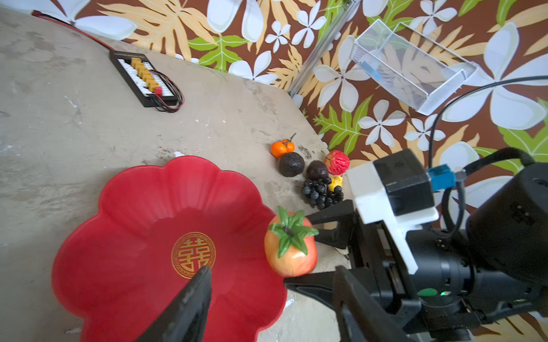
Q1. i need the depth for the gold emblem at (193, 254)
A1. 10.7 inches

Q2. depth of the spot at (262, 155)
A2. 19.4 inches

Q3. How far is the spot at (365, 26) from where the picture was taken?
A3. 26.9 inches

Q4. Between the spot at (316, 195) and the spot at (151, 115), what's closest to the camera?
A4. the spot at (151, 115)

Q5. Let me know the depth of the spot at (67, 48).
A5. 14.0 inches

Q6. What's the 3D distance the gold emblem at (193, 254) to the spot at (67, 48)?
A6. 16.9 inches

Q7. Depth to the spot at (164, 68), please.
A7. 18.8 inches

Q8. What is the depth value of the spot at (276, 67)?
A8. 30.7 inches

